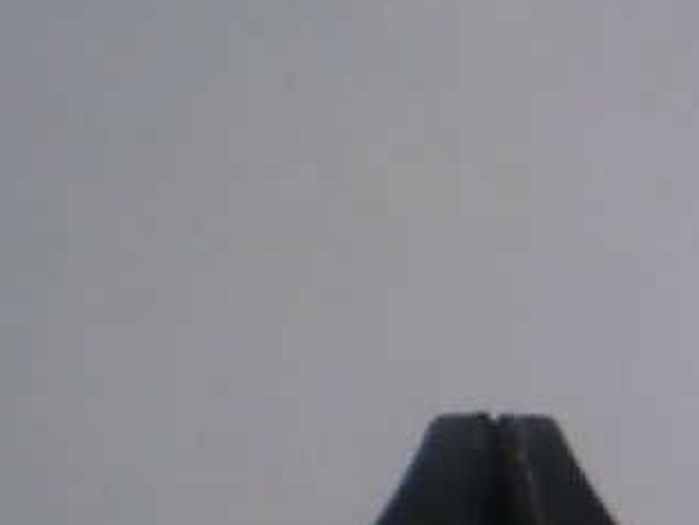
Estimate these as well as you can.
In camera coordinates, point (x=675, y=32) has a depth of 0.559 metres.
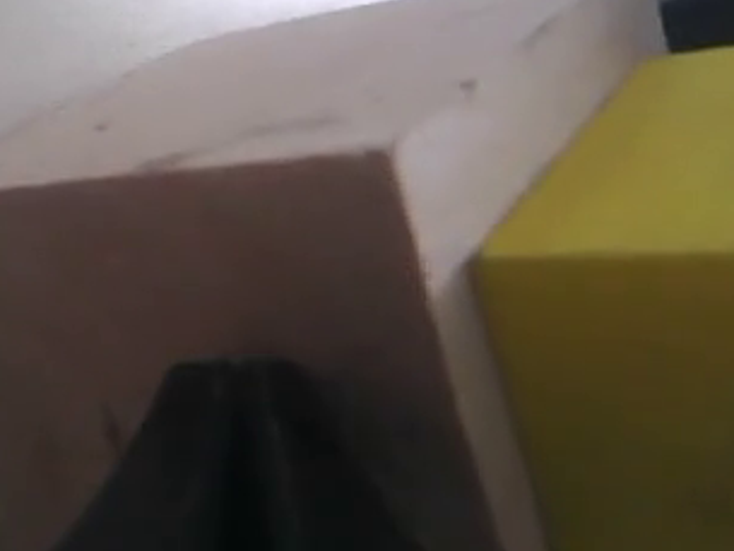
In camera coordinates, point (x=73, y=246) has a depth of 0.130 metres.
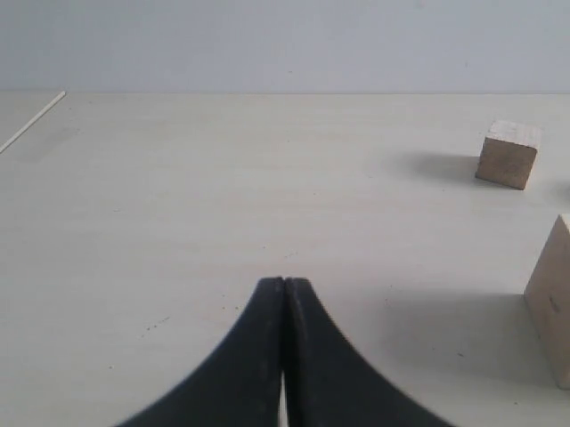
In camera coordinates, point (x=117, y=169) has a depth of 0.505 metres.
